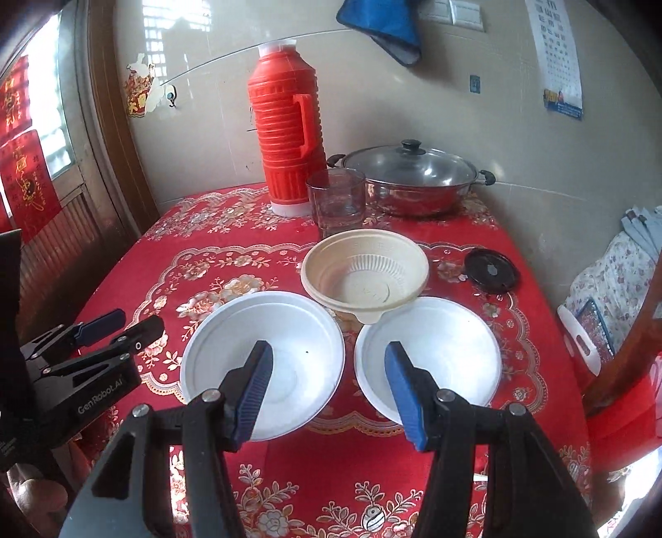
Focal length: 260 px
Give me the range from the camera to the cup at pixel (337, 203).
34.5 cm
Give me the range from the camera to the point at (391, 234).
32.6 cm
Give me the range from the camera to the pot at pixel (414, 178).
48.8 cm
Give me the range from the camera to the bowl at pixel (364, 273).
34.3 cm
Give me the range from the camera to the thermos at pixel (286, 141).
38.4 cm
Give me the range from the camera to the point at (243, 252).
41.4 cm
